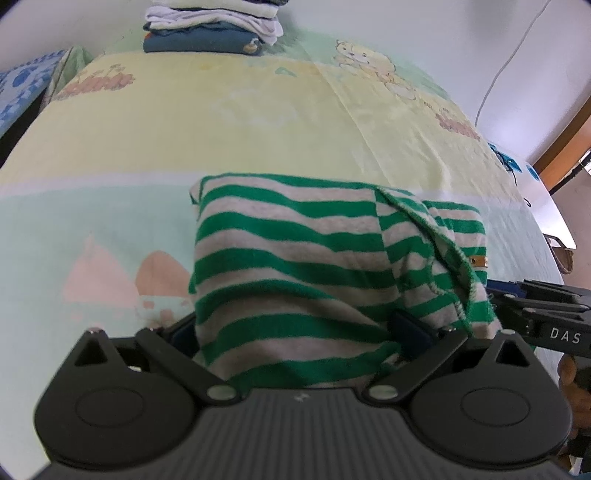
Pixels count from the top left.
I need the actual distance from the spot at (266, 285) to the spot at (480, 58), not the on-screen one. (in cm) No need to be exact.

95 centimetres.

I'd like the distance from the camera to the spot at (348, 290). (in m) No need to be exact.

0.12 metres.

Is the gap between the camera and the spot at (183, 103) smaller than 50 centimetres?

Yes.

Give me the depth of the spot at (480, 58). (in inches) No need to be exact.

23 inches.

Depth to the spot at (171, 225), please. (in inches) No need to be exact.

7 inches.

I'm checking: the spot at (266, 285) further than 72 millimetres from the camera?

Yes.

